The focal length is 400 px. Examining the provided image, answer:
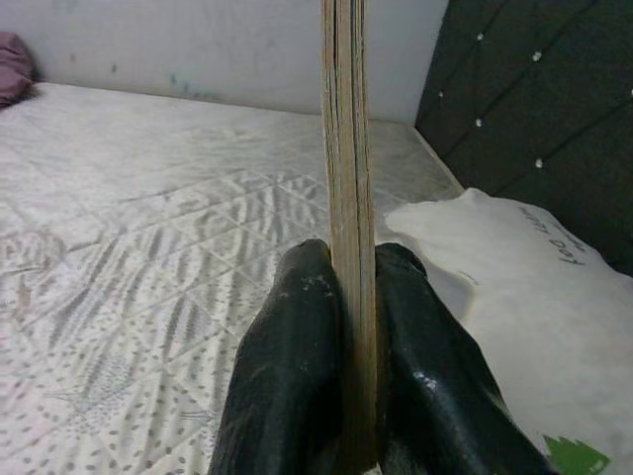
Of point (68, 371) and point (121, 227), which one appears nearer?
point (68, 371)

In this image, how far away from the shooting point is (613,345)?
41.3 centimetres

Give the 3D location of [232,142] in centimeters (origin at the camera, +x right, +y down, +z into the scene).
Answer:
(-23.5, -25.3, 107.8)

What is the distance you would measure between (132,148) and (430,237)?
0.743 meters

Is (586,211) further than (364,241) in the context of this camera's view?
Yes

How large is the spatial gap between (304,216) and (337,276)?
0.759 m

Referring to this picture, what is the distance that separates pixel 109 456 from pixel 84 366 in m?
0.124

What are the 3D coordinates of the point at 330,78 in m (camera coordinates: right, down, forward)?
(0.002, -0.034, 0.086)

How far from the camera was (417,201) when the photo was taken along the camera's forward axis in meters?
0.958

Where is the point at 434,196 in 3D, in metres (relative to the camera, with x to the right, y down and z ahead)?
(0.279, -0.100, 0.987)

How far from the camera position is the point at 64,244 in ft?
2.157

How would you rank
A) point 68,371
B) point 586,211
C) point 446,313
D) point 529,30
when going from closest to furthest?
point 446,313, point 68,371, point 586,211, point 529,30

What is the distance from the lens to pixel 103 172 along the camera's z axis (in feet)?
2.817

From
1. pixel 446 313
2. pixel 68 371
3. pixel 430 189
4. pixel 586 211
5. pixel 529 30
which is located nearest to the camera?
pixel 446 313

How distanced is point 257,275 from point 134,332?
0.204 metres

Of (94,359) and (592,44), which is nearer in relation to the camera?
(94,359)

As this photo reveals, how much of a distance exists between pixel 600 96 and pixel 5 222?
1.015 m

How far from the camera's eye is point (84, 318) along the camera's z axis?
543 mm

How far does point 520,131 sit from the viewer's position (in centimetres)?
84.1

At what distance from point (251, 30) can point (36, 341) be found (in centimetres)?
106.3

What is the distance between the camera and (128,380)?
477 millimetres

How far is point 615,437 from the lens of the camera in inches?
14.04

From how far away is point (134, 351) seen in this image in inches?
20.08
